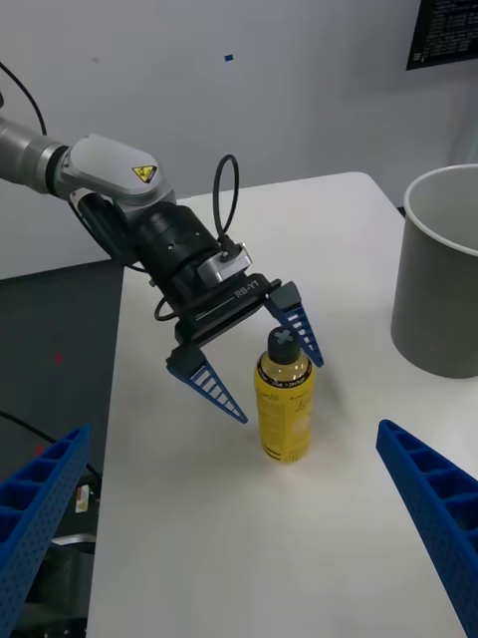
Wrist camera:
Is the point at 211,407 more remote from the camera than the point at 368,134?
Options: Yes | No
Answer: No
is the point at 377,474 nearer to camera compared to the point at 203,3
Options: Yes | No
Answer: Yes
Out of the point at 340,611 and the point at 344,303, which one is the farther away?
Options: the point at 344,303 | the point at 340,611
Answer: the point at 344,303
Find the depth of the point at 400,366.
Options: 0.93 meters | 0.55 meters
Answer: 0.55 meters
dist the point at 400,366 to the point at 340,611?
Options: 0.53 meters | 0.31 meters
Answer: 0.31 meters
